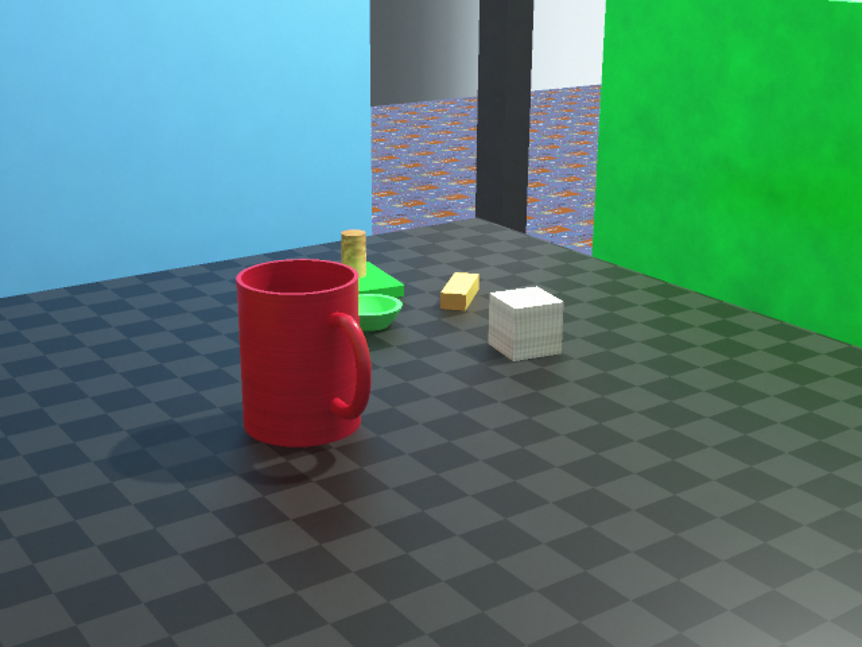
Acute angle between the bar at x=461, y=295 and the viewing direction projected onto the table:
13°
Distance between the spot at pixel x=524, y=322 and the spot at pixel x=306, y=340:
23.2 centimetres
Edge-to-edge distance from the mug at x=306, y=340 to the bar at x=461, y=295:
23.1 centimetres
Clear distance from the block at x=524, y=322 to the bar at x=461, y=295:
8.5 centimetres
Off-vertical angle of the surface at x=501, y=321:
0°
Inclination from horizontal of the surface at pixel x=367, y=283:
3°
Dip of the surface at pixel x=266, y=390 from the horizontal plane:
90°
